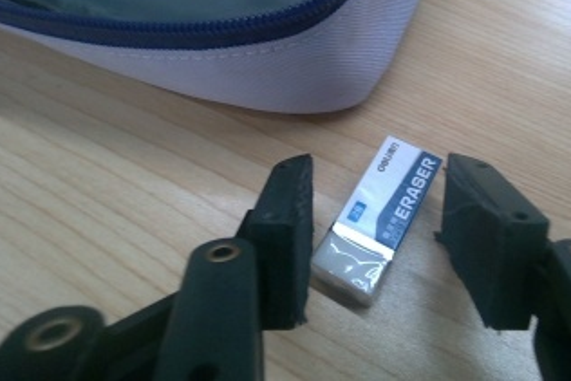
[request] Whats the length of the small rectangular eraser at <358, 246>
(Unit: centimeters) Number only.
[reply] 4.3
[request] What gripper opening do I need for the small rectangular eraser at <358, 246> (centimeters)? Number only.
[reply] 1.6
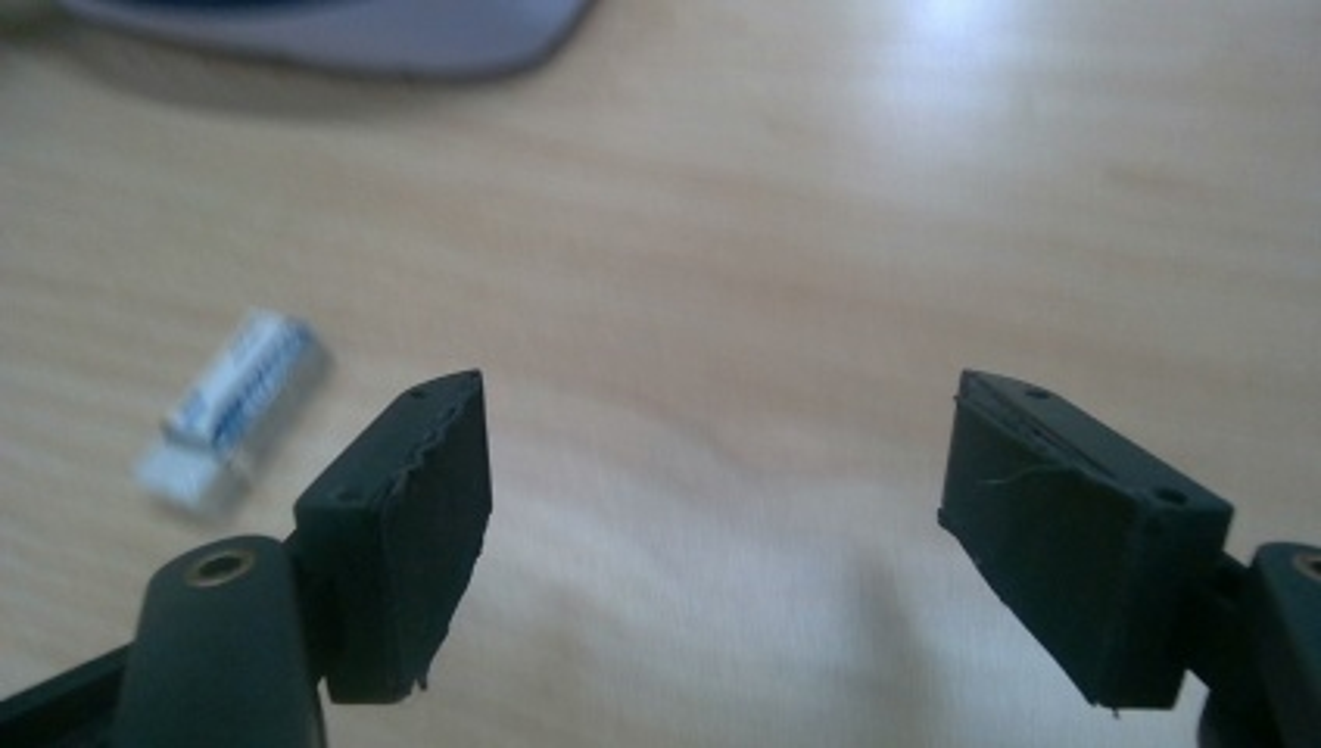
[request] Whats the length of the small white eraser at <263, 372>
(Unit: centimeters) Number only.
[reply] 4.5
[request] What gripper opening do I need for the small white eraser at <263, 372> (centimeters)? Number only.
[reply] 2.0
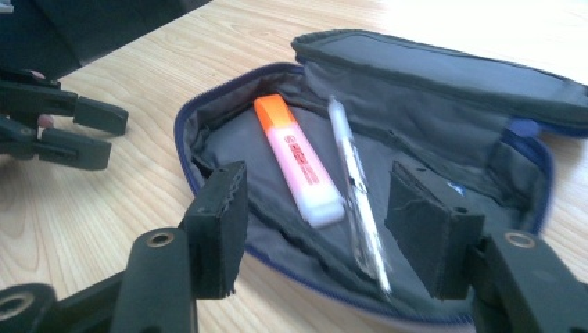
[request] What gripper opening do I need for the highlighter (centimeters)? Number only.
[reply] 2.4
